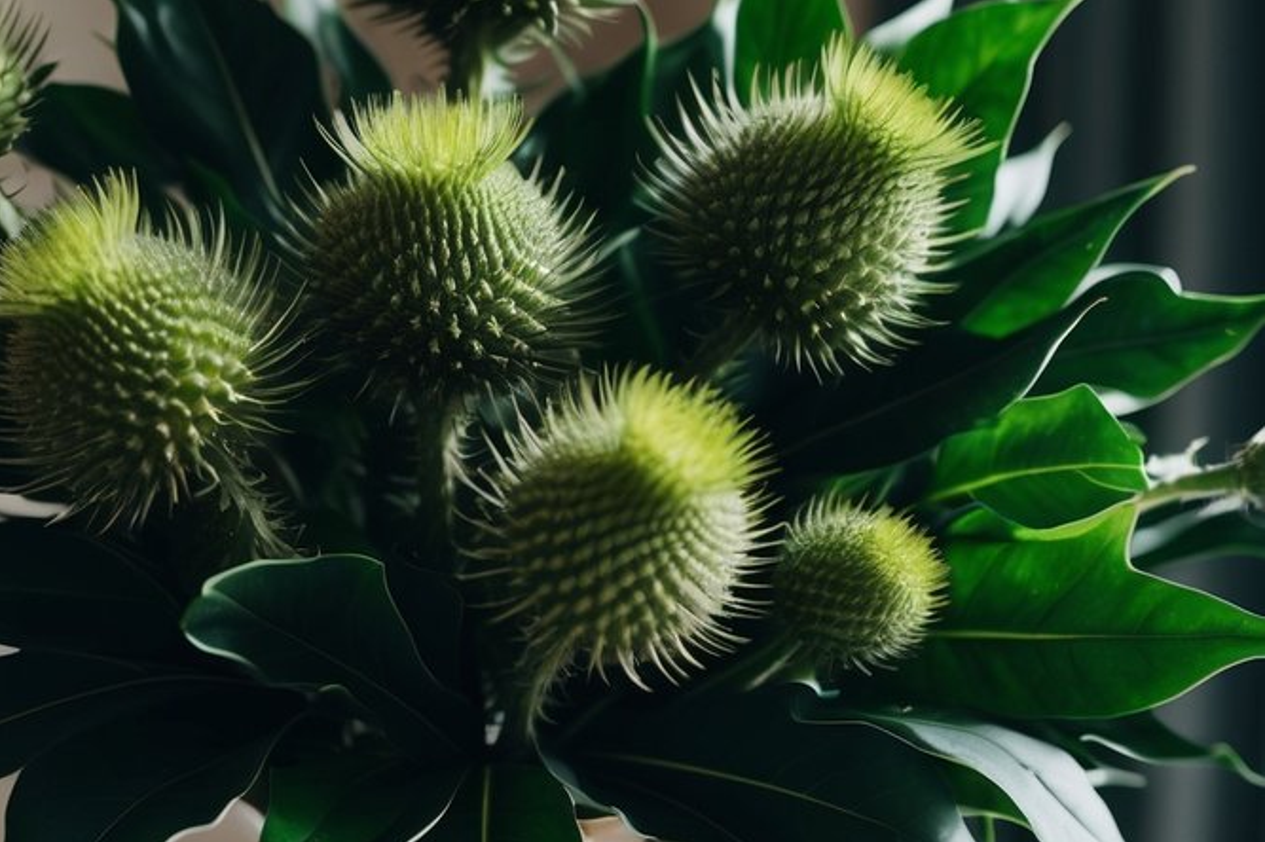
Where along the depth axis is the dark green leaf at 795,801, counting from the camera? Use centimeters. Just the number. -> 93.4
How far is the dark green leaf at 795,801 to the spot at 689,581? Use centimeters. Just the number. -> 8.7
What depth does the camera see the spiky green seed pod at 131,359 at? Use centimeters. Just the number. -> 89.3
